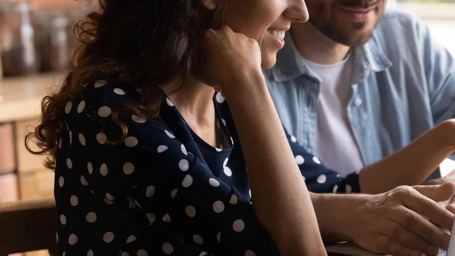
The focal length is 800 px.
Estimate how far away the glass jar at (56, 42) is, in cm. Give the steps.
Edges: (52, 14), (53, 71)
Real size ≈ 20.0 cm
Size in the image = √((53 − 52)² + (71 − 14)²) = 57 px
Depth = focal length × real size / size in the image = 800 × 20.0 / 57 = 280.7 cm
